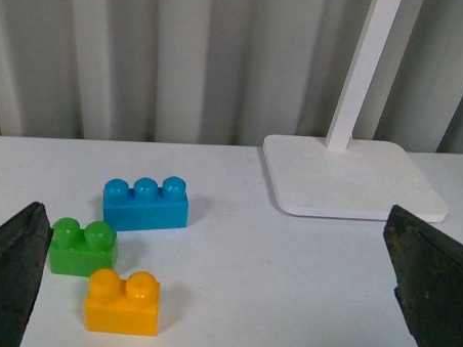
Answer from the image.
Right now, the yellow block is 11.1 inches from the gripper tips.
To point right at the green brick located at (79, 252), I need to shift 4.0 inches left and 8.9 inches down.
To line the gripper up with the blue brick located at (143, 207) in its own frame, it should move 1.6 inches left and 8.9 inches down.
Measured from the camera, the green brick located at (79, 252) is 15.7 inches away.
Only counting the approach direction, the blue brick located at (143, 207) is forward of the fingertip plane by 11.1 inches.
